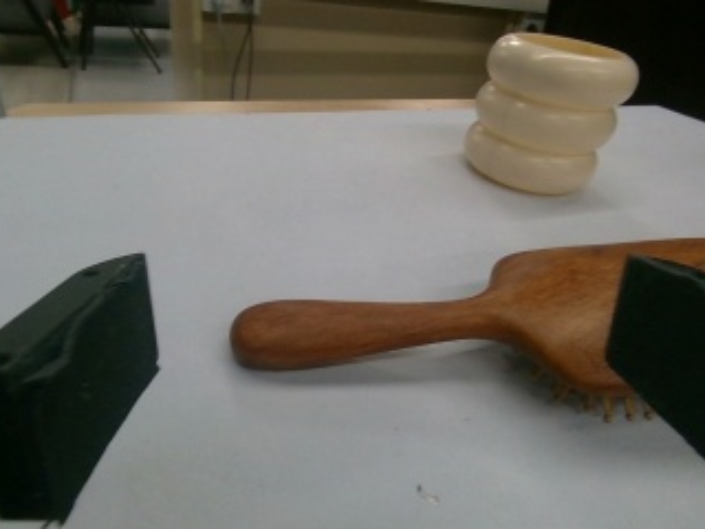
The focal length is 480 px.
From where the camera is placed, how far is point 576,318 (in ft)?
0.605

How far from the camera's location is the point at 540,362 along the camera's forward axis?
181mm

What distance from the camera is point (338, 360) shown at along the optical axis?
189 millimetres

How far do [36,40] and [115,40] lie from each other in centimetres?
51.6

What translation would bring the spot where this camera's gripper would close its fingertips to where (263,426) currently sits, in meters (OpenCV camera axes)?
(-0.036, 0.055, 0.055)

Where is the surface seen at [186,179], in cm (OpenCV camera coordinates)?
(-11.0, -5.6, 31.2)

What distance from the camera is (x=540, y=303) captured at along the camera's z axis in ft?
0.620

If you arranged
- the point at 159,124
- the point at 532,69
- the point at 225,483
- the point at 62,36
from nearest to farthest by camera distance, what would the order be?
the point at 225,483, the point at 532,69, the point at 159,124, the point at 62,36

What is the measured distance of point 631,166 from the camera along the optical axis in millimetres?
461

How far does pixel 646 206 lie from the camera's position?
385mm

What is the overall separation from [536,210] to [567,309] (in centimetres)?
17.8

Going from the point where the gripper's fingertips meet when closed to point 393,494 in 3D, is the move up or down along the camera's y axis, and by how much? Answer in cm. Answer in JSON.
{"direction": "down", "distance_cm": 7.2}

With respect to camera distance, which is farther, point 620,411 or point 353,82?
point 353,82

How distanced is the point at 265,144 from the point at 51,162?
0.499ft

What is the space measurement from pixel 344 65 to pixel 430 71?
1.136 ft

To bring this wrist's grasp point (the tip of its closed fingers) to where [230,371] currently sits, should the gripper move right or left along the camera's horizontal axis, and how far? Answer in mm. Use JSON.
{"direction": "left", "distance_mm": 53}

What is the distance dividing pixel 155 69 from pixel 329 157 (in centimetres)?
306.3

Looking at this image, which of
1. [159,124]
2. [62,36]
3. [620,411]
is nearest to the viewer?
[620,411]

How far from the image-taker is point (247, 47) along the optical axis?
1488 mm

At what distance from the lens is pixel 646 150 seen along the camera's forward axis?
50.6 cm

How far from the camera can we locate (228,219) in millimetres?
278

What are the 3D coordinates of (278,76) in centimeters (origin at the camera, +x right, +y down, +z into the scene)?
(-24.7, -62.5, 157.6)

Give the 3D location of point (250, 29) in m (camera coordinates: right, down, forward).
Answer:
(-0.319, -0.727, 1.463)

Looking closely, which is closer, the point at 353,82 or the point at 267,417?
the point at 267,417

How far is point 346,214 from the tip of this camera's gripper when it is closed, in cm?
19.3

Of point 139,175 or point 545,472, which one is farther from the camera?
point 139,175

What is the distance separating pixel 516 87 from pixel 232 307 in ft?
0.835
